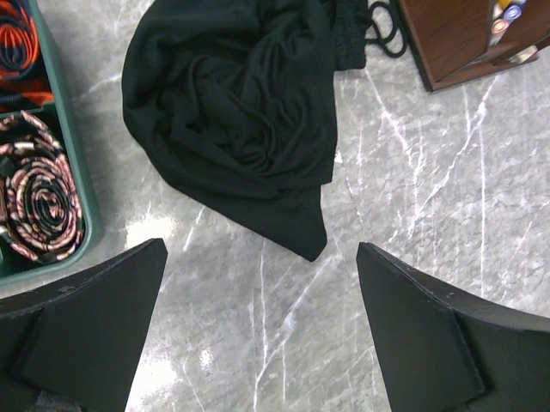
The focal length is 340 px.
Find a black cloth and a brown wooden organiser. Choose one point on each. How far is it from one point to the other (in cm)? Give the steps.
Black cloth: at (228, 90), depth: about 30.9 cm
Brown wooden organiser: at (449, 30), depth: about 37.2 cm
Gap in the image plane: about 25.5 cm
Depth gap = 37.2 - 30.9 = 6.3 cm
Total distance = sqrt(gap in the image plane^2 + depth gap^2) = sqrt(25.5^2 + 6.3^2) = 26.3 cm
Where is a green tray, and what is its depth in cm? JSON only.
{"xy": [15, 269], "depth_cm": 23.0}
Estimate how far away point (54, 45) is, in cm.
29.0
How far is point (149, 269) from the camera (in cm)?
13.1
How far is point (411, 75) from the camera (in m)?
0.42
